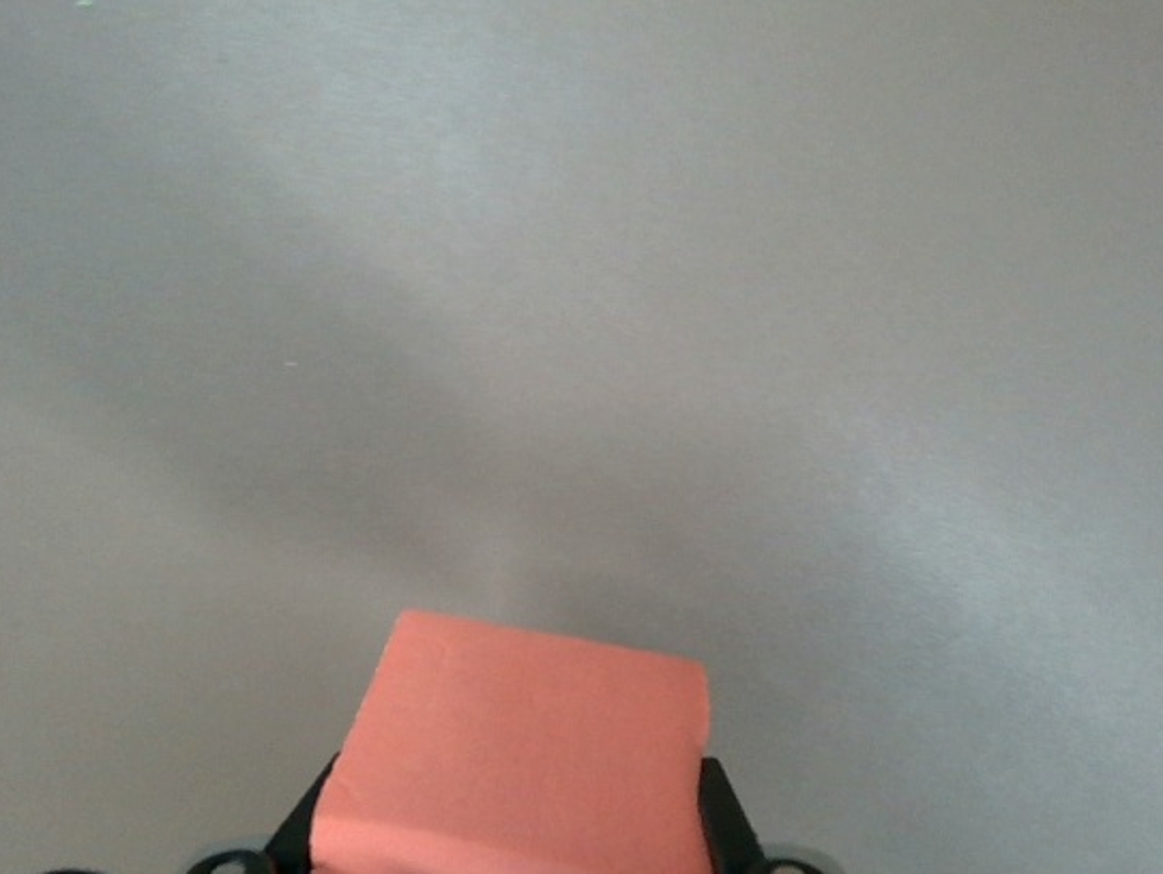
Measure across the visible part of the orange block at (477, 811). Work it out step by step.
Actual size ≈ 5.7 cm
Edge pixels: (316, 811), (696, 811)
Size in the image = 696 − 316 = 380 px
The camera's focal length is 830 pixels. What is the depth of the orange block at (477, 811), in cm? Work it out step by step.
Distance from the camera = focal length × actual size / size in the image = 830 × 5.7 / 380 = 12.4 cm
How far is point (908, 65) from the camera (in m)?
0.251
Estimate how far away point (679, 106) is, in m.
0.253
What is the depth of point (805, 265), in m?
0.265
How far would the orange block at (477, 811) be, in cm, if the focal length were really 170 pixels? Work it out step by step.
Distance from the camera = focal length × actual size / size in the image = 170 × 5.7 / 380 = 2.5 cm
